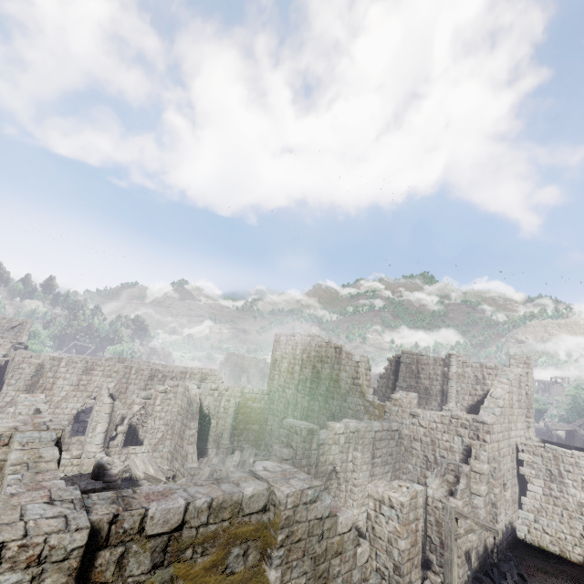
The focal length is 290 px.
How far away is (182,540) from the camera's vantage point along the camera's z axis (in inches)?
195

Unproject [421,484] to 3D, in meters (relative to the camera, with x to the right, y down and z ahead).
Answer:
(8.02, 11.93, 18.14)

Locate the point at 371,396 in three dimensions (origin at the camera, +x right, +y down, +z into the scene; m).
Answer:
(6.05, 7.92, 22.12)

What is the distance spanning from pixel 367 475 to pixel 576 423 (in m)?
49.2

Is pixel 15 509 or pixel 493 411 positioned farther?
pixel 493 411

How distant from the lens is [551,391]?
78438 millimetres

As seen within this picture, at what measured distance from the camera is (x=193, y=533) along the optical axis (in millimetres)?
5117

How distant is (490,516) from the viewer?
1510cm

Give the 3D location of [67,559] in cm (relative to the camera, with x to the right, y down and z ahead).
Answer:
(-291, 348, 379)

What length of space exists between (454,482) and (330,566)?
8.68 m

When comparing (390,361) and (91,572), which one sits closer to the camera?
(91,572)

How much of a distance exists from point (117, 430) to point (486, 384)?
29.4m

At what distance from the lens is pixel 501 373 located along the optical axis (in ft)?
67.3

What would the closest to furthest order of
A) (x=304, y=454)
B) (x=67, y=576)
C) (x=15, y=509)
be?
(x=67, y=576)
(x=15, y=509)
(x=304, y=454)

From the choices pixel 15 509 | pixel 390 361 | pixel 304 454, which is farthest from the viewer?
pixel 390 361

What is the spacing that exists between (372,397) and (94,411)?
1984 centimetres

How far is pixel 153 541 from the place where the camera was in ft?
15.3

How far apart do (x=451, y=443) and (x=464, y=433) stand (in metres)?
1.02

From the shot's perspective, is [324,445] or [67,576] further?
[324,445]

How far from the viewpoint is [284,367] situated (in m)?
30.3

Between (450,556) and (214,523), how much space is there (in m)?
8.32

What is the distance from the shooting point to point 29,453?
5875 mm

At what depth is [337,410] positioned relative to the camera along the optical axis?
79.2 ft
